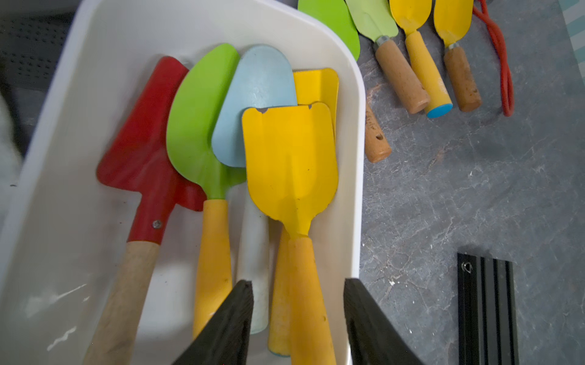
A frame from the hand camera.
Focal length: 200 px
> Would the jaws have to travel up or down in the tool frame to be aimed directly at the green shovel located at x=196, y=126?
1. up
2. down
1
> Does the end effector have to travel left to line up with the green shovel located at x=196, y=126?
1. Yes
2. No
1
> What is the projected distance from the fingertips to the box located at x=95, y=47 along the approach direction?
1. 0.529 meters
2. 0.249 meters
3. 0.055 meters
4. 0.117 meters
3
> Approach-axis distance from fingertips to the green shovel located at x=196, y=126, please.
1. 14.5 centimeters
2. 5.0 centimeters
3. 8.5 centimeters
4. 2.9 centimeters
3
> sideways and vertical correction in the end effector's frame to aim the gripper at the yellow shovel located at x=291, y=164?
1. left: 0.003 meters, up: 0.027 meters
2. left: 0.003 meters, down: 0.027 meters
1
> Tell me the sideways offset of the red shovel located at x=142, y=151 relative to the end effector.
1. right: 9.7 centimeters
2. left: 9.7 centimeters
2
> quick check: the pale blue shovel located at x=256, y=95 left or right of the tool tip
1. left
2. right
1
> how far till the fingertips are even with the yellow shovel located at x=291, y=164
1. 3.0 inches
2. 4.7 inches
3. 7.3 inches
1
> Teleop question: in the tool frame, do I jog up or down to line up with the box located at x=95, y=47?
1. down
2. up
2
